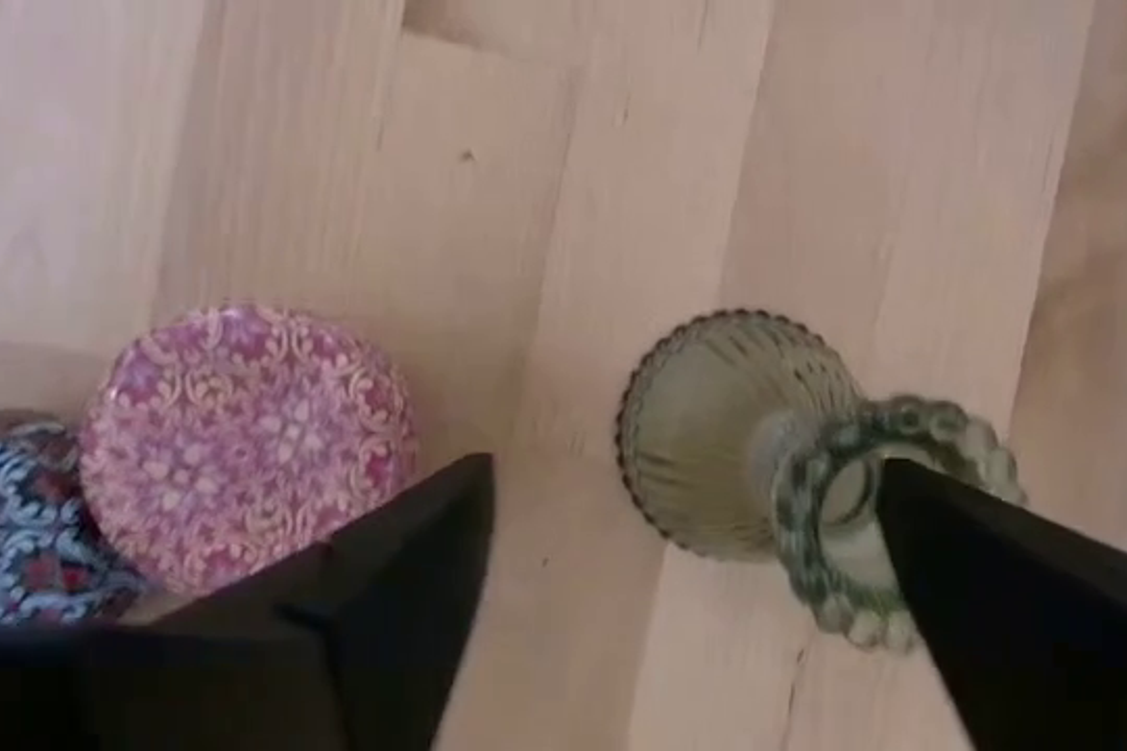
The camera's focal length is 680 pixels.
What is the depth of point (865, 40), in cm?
18.5
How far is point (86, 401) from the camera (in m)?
0.165
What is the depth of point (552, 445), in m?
0.180
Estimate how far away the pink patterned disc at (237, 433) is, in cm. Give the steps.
Physical size ≈ 6.2 cm
Edge pixels: (92, 508), (387, 357)
Size in the image = √((387 - 92)² + (508 - 357)²) = 331 px
Distance from the camera = focal length · physical size / size in the image = 680 · 6.2 / 331 = 12.7 cm
